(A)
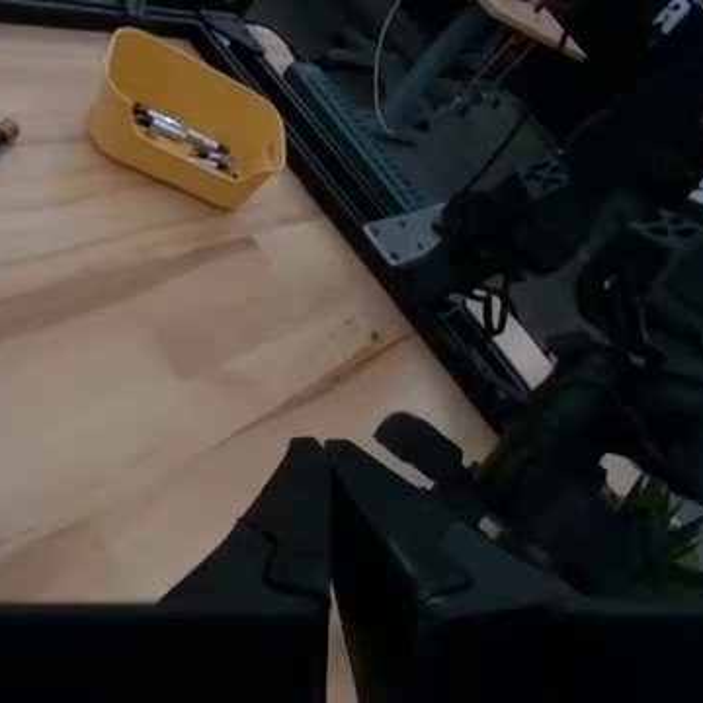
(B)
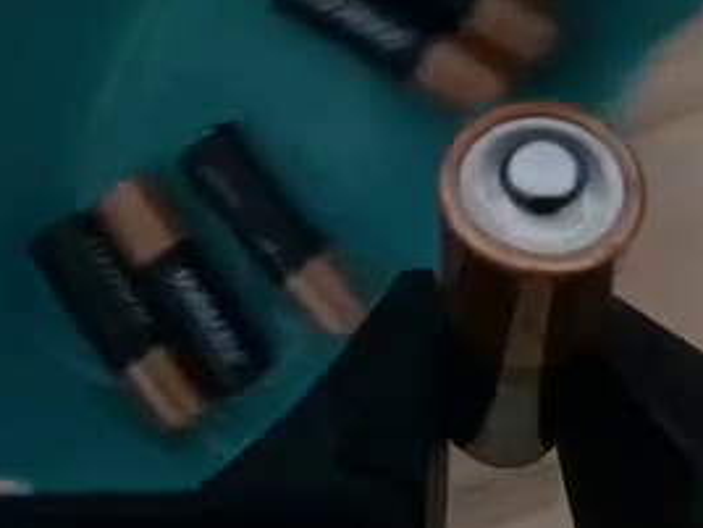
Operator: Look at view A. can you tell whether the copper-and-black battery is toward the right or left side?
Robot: left
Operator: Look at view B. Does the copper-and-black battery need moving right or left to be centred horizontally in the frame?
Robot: left
